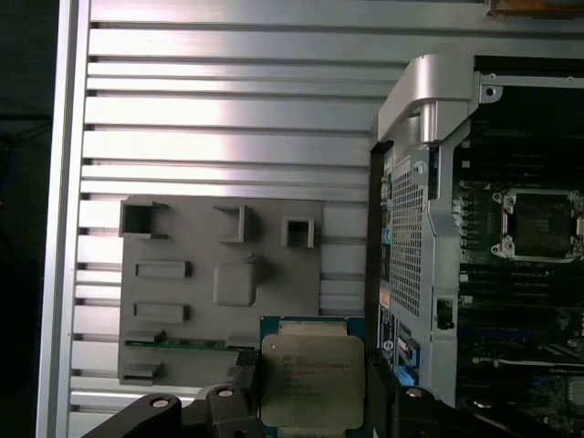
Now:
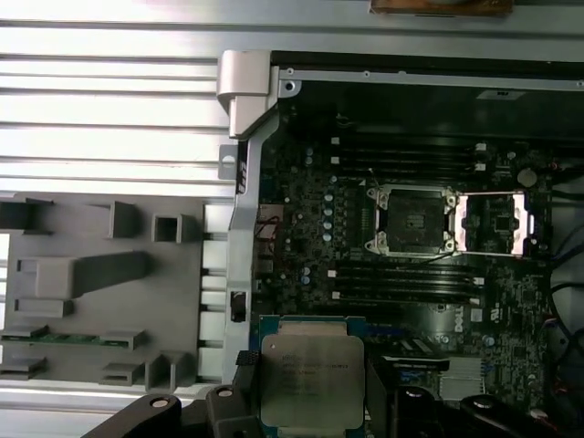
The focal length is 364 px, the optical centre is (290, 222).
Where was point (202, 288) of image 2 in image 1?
[320, 293]
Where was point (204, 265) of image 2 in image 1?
[322, 270]
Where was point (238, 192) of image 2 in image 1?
[430, 197]
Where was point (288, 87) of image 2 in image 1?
[489, 92]
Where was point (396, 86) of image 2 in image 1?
out of view
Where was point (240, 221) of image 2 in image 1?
[441, 227]
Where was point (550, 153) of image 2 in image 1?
out of view
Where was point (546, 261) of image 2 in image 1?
out of view
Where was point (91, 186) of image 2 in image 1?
[205, 189]
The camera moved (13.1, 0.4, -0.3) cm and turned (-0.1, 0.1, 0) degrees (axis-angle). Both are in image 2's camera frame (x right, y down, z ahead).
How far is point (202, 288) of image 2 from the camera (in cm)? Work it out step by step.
Same point in image 1: (320, 293)
Lens distortion: small
With the camera's turn undone = (320, 293) rotated by (0.1, -0.1, 0) degrees = (319, 292)
Shift in x = 319 − 202 = 117 px
Pixels from centre = 319 − 290 = 29 px
Depth = (focal length × move right − pixels from centre × move ahead) / shift = (364 × 13.1 − 29 × (-0.3)) / 117 = (4768.4 − (-8.7)) / 117 = 4777.1 / 117 = 40.8 cm
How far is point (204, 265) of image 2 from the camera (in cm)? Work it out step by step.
Same point in image 1: (322, 270)
Lens distortion: small
With the camera's turn undone = (322, 270) rotated by (0.1, -0.1, 0) degrees = (321, 269)
Shift in x = 321 − 204 = 117 px
Pixels from centre = 321 − 290 = 31 px
Depth = (focal length × move right − pixels from centre × move ahead) / shift = (364 × 13.1 − 31 × (-0.3)) / 117 = (4768.4 − (-9.3)) / 117 = 4777.7 / 117 = 40.8 cm
